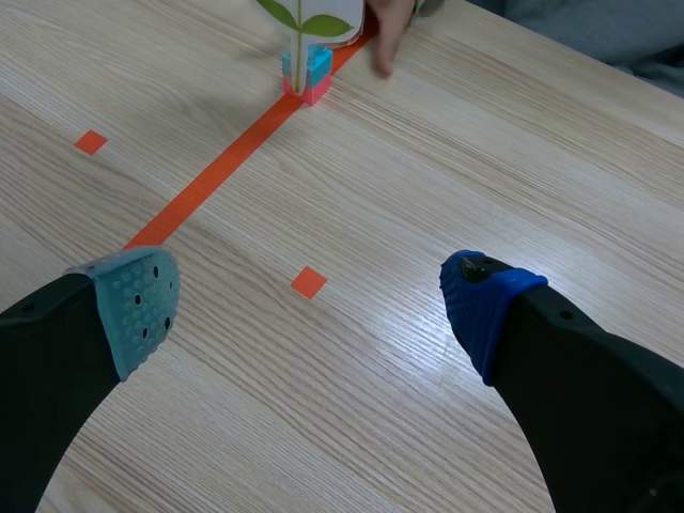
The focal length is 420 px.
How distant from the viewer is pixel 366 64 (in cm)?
42.3

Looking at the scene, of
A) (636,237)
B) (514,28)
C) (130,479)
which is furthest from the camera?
(514,28)

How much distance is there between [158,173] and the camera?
0.337 meters

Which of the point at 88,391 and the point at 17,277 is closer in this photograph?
the point at 88,391

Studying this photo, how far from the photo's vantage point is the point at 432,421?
0.904 ft

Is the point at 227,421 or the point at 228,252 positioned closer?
the point at 227,421

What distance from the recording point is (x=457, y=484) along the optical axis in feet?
0.852

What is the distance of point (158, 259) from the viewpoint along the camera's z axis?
11.3 cm

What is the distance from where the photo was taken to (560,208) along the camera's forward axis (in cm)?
36.6

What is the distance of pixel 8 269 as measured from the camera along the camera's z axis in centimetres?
28.8

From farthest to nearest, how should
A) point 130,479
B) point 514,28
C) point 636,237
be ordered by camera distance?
1. point 514,28
2. point 636,237
3. point 130,479

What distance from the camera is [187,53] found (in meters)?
0.402

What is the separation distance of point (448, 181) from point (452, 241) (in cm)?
6.0

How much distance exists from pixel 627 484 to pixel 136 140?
0.385 metres

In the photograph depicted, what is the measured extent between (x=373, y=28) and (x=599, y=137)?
0.852 ft

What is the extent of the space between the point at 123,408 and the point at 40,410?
209 millimetres

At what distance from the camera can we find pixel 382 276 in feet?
1.045

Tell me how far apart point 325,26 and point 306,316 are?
212 mm

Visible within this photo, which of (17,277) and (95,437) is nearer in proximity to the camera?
(95,437)

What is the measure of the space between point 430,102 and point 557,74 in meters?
0.158

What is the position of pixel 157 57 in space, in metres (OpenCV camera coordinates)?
(-0.183, -0.189, 0.396)

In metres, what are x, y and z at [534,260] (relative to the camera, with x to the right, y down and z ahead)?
(0.152, 0.005, 0.340)

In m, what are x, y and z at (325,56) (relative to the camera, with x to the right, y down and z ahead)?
(-0.021, -0.176, 0.369)
